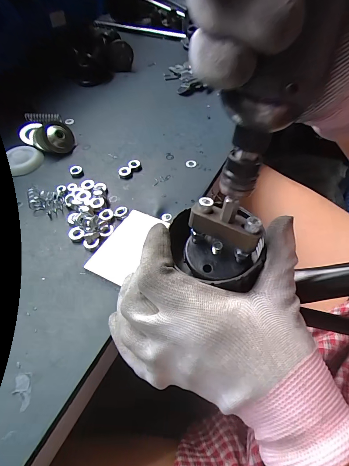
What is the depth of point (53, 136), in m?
0.337
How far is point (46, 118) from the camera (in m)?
0.387
